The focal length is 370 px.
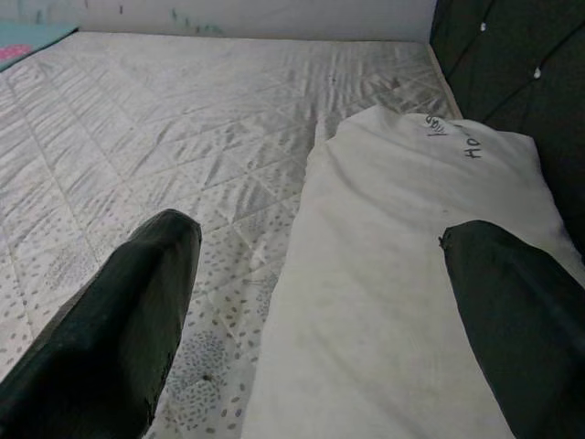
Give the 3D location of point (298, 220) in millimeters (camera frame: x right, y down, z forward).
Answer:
(7, 5, 454)

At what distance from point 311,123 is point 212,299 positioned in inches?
19.10

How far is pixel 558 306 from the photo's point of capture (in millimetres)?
64

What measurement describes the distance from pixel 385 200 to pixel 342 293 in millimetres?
121

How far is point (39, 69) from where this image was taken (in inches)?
42.96

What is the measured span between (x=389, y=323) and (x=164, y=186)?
1.673 feet

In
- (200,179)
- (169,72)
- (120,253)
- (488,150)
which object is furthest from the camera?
(169,72)

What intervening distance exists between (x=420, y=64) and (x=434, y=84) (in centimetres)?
13.0

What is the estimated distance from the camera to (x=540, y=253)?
76 millimetres

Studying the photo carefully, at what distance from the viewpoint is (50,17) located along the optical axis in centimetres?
135.1

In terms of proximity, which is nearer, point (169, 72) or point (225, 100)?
point (225, 100)

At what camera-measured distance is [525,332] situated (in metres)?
0.07

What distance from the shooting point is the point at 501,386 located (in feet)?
0.26

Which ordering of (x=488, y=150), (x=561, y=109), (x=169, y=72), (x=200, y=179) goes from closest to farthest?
(x=488, y=150)
(x=561, y=109)
(x=200, y=179)
(x=169, y=72)

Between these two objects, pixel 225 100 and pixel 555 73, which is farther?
pixel 225 100

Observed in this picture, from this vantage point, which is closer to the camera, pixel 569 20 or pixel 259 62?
pixel 569 20

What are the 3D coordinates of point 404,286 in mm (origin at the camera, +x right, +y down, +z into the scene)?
(92, 58, 307)

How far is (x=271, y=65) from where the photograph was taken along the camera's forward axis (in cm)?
107.8

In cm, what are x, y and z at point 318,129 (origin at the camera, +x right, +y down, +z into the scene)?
(5.7, -19.1, 81.7)

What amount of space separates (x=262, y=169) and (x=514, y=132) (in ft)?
1.42

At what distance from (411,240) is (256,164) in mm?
440

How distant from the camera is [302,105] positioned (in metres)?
0.90

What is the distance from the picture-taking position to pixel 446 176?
411 mm
